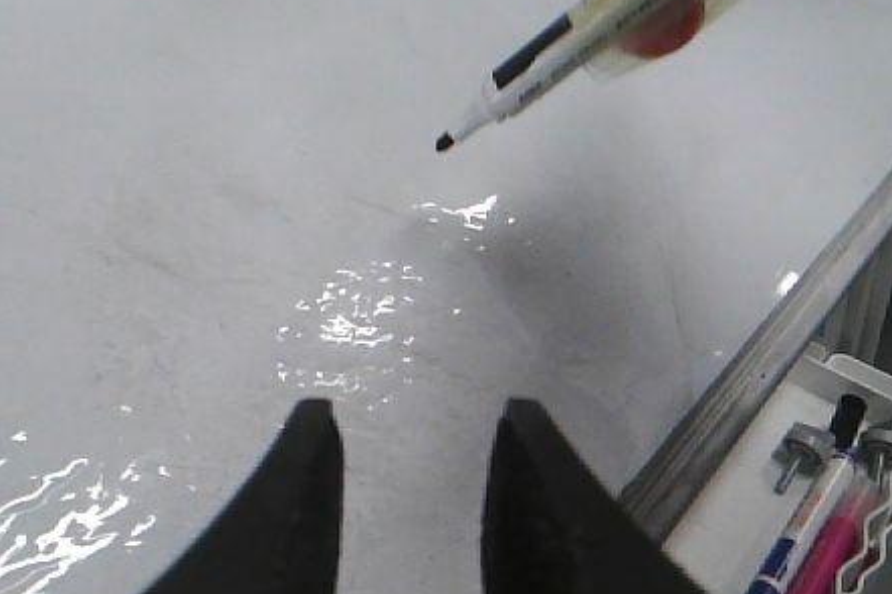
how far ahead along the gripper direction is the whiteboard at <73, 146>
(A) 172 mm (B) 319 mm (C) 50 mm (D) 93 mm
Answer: (A) 172 mm
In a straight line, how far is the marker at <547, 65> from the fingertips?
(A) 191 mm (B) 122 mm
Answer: (A) 191 mm
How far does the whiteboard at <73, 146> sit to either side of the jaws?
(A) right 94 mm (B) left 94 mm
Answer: (B) left 94 mm
